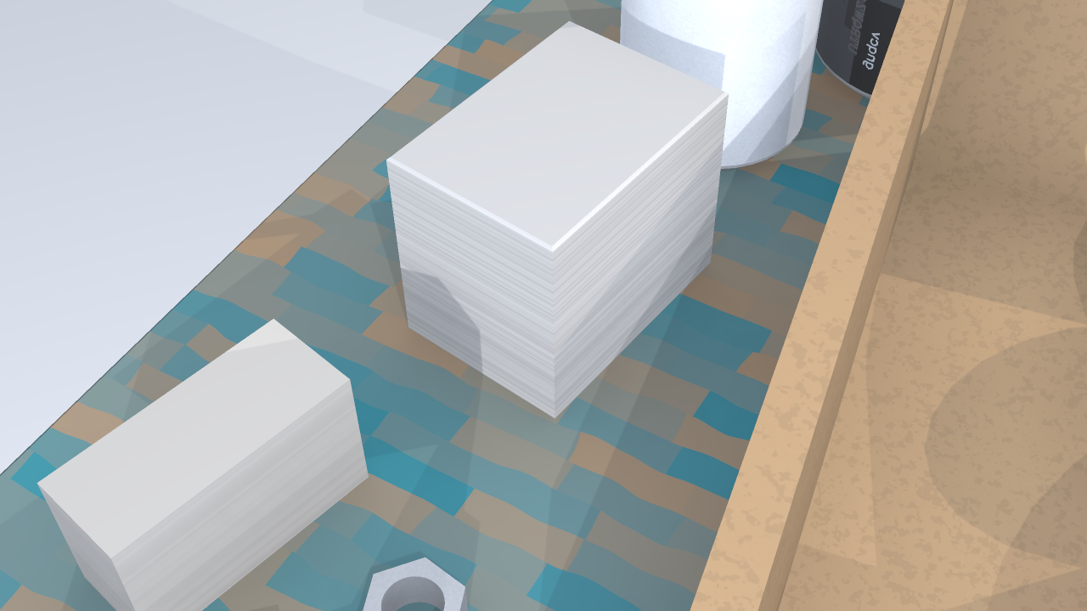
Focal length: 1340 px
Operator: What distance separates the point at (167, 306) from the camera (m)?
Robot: 1.314 metres.
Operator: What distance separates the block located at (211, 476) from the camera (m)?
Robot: 0.262 metres.
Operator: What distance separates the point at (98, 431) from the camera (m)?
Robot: 0.313 metres.
